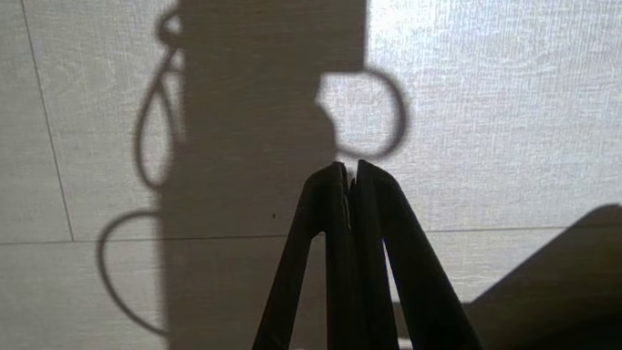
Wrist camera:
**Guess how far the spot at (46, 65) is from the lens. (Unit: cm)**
about 42.6 centimeters

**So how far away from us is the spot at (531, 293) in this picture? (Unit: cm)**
about 48.8 centimeters

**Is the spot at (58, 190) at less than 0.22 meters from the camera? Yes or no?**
no

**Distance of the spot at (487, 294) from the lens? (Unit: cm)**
about 49.0 centimeters

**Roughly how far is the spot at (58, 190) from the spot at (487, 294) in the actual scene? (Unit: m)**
about 0.355 meters

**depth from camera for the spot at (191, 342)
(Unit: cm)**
about 50.9 centimeters

